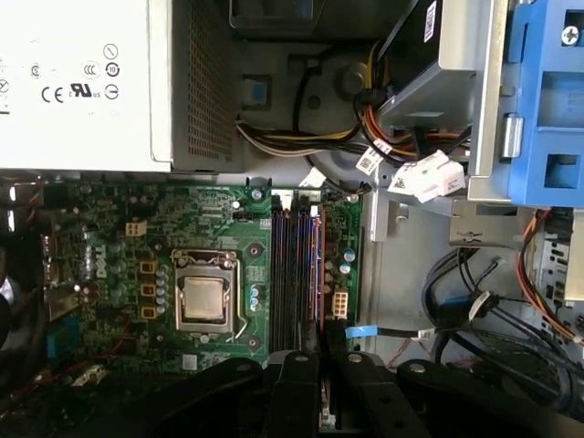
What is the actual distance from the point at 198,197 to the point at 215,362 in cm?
13.4

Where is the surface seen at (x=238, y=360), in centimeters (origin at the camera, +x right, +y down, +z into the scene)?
(-1.7, 4.3, 11.2)

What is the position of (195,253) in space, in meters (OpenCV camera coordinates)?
(-0.075, 0.023, 0.278)

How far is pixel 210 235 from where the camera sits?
0.28m

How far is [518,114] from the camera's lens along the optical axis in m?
0.12

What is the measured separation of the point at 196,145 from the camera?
15.9 centimetres

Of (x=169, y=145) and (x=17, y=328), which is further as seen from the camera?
(x=17, y=328)

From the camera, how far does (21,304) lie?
0.22 meters

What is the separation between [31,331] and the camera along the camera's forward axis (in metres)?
0.23

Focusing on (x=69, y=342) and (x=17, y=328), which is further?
(x=69, y=342)

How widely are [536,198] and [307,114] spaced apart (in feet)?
0.61

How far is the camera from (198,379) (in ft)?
0.33

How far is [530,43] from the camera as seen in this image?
0.377ft

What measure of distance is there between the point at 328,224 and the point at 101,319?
198 mm

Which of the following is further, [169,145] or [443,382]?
[169,145]

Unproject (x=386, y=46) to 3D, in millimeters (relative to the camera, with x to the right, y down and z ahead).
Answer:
(54, -100, 204)

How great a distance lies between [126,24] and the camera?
0.404 ft

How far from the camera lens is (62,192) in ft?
0.88

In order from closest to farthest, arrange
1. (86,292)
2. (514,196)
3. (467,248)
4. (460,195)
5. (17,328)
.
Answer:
(514,196) < (460,195) < (17,328) < (467,248) < (86,292)

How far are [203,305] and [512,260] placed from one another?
25.0 centimetres

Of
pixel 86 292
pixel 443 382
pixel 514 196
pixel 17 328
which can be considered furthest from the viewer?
pixel 86 292

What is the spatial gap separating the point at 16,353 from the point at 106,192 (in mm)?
121

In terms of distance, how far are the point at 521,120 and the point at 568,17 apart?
32 millimetres
